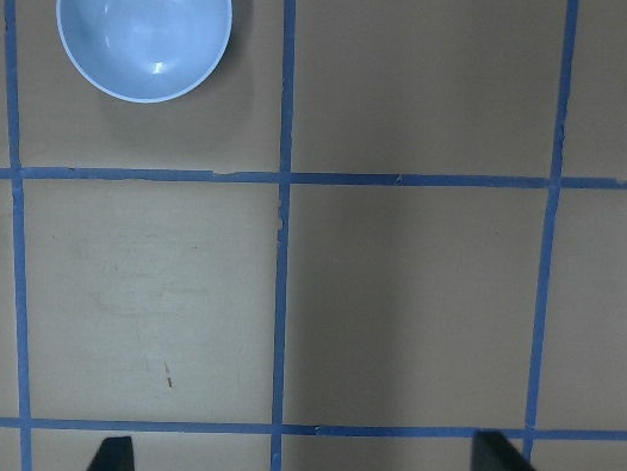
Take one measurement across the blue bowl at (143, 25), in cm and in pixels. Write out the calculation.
True size ≈ 13.3 cm
Opposite edges: (59, 31), (230, 31)
Size in the image = 230 - 59 = 171 px
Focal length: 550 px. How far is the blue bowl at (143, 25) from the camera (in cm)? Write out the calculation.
Distance = focal length × true size / size in the image = 550 × 13.3 / 171 = 42.8 cm
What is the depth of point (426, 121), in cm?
48.9
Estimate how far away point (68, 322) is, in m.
0.519
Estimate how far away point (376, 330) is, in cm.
51.7
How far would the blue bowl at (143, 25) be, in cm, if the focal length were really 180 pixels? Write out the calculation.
Distance = focal length × true size / size in the image = 180 × 13.3 / 171 = 14.0 cm
